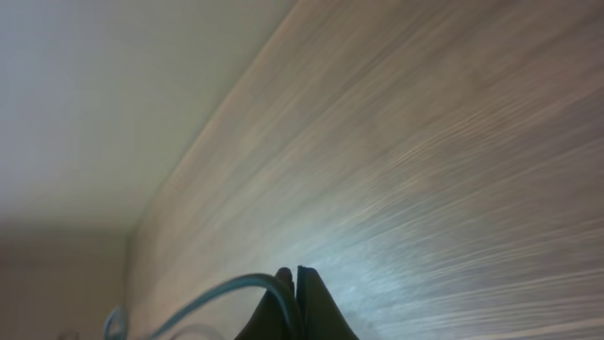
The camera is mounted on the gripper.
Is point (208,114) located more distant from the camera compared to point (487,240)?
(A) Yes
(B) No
(A) Yes
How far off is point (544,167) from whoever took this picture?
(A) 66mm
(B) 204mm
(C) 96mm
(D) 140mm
(B) 204mm
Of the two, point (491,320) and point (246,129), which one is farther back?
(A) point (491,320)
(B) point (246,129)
(B) point (246,129)
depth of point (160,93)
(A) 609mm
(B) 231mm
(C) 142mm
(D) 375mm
(A) 609mm
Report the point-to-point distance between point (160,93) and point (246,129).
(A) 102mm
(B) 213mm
(B) 213mm
